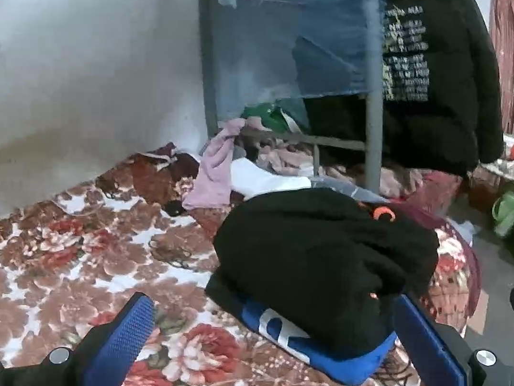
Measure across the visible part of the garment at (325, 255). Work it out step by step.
Real span: about 20.7 cm
Endpoints: (284, 317), (359, 204)
Apparent span = sqrt((359 - 284)^2 + (317 - 204)^2) = 136 px
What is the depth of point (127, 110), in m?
1.082
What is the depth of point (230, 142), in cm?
117.1
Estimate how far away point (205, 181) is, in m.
1.076
